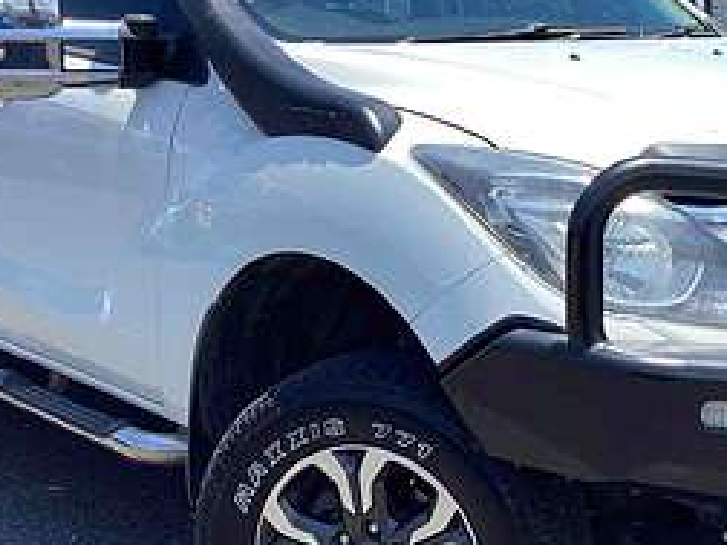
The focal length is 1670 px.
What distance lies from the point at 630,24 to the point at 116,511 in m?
2.05

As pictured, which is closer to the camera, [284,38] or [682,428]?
[682,428]

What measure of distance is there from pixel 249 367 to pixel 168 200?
0.43m

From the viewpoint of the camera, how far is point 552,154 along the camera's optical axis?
315cm

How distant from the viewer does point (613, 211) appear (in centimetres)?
295

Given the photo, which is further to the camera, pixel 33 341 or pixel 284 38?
pixel 33 341

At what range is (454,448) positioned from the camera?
3228mm

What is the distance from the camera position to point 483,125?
326cm

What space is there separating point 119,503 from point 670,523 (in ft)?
7.00

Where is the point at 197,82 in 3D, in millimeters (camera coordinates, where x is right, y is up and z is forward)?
(-383, 442, 3884)

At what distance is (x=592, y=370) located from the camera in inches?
116

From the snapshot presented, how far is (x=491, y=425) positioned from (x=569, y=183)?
48cm

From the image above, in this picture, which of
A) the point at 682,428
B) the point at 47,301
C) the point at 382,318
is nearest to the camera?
the point at 682,428

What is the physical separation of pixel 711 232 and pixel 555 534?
0.66 meters

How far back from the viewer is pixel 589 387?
9.71ft

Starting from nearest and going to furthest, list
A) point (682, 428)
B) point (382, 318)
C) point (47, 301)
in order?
1. point (682, 428)
2. point (382, 318)
3. point (47, 301)

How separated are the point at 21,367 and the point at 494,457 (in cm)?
218

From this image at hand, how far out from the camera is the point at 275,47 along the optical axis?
3739 mm

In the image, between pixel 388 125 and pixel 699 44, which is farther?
pixel 699 44

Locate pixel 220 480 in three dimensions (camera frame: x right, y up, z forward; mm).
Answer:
(-305, -446, 3628)

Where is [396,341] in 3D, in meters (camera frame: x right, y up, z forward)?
(0.07, -0.15, 3.60)

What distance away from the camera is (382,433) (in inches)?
131

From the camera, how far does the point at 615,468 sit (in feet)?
9.83
